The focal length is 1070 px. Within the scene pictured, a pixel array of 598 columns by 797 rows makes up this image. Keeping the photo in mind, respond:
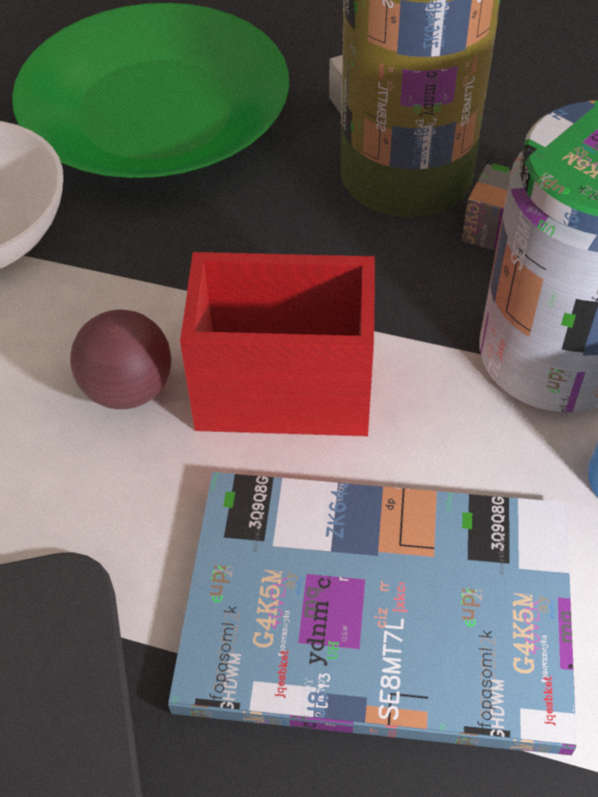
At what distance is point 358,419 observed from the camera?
22.43 inches

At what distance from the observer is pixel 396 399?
597 millimetres

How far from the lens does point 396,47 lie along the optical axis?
0.585 meters

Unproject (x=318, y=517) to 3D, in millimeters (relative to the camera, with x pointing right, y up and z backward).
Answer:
(10, -60, -539)

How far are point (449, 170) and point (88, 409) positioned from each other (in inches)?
10.40

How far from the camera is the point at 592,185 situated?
48.1 cm

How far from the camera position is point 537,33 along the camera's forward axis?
0.796 meters

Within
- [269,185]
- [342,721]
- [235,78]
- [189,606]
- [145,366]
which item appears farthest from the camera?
[235,78]

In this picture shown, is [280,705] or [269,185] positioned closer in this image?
[280,705]

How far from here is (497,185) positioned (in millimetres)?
646

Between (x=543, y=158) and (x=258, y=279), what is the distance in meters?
0.160

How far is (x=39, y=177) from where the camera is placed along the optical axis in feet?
2.225

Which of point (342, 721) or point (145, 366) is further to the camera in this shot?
point (145, 366)

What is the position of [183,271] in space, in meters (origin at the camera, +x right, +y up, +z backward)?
(-0.071, 0.078, -0.658)

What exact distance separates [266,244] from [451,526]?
0.232 m

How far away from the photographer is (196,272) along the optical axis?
0.551 m

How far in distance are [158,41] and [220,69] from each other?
2.16 inches
